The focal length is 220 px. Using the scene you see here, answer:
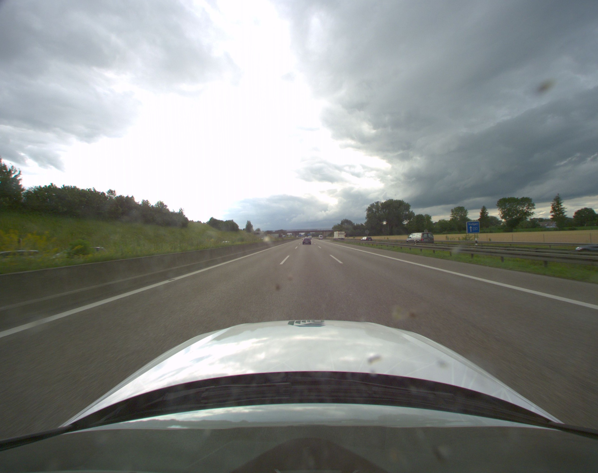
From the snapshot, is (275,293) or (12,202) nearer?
(275,293)

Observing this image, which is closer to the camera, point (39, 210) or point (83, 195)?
point (39, 210)

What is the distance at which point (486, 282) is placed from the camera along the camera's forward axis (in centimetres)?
709

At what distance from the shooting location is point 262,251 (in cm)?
2569

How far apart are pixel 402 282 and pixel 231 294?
209 inches

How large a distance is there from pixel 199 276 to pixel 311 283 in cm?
511

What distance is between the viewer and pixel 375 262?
42.5ft

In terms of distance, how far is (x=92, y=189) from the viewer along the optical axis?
45.3 metres

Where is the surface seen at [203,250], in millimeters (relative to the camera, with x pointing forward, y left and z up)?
(13453, 6005, -880)

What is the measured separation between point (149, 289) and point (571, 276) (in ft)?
46.1

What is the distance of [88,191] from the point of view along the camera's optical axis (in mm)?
44624

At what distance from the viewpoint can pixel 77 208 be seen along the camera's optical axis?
4072 centimetres

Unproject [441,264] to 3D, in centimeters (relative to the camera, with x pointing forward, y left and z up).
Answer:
(1179, -731, -151)

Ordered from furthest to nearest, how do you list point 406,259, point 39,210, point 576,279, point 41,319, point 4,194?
point 39,210
point 4,194
point 406,259
point 576,279
point 41,319

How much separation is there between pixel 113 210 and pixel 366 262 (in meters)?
57.0

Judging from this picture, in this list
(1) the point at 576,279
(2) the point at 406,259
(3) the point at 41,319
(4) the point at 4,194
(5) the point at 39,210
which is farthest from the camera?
(5) the point at 39,210

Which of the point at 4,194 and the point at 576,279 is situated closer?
the point at 576,279

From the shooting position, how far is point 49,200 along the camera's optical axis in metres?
36.5

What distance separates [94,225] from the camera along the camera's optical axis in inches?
1617

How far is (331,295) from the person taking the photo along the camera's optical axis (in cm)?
580

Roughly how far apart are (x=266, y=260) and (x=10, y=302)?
11582mm

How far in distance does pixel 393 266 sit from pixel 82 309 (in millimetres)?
11509

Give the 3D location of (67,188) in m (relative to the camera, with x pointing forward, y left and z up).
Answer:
(40.68, 42.96, 8.44)
